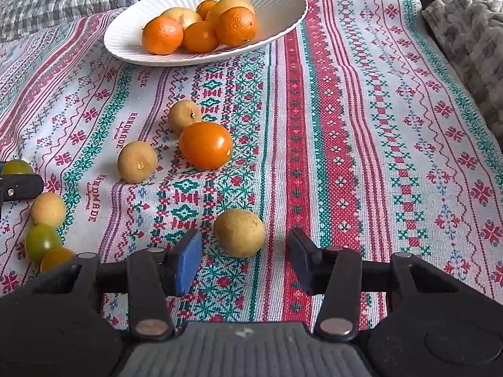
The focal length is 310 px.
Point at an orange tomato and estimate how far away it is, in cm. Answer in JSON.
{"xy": [204, 144], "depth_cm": 19.4}
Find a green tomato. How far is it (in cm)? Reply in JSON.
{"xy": [43, 238], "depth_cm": 15.8}
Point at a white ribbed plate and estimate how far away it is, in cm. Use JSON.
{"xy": [279, 5], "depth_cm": 30.3}
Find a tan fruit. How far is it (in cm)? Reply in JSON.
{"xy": [186, 16], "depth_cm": 28.4}
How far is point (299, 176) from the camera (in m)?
0.190
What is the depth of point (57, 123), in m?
0.256
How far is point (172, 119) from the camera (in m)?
0.220
